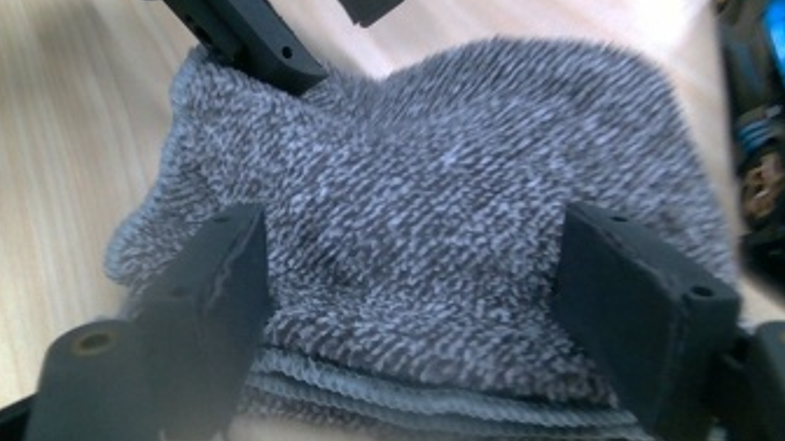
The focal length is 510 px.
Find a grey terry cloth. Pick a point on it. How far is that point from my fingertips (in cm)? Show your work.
Where the fingertips would meet: at (408, 236), depth ≈ 11.2 cm
Grey terry cloth: at (414, 171), depth ≈ 10.1 cm
Forward = object depth - fingertip depth = 10.1 - 11.2 = -1.1 cm
Right of the fingertips ≈ 0.0 cm
Down from the fingertips ≈ -1.4 cm
Distance = sqrt(forward^2 + right^2 + down^2) = sqrt((-1.1)^2 + 0.0^2 + (-1.4)^2) = 1.8 cm
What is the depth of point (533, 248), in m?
0.096
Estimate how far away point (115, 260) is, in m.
0.099
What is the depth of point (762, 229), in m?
0.124
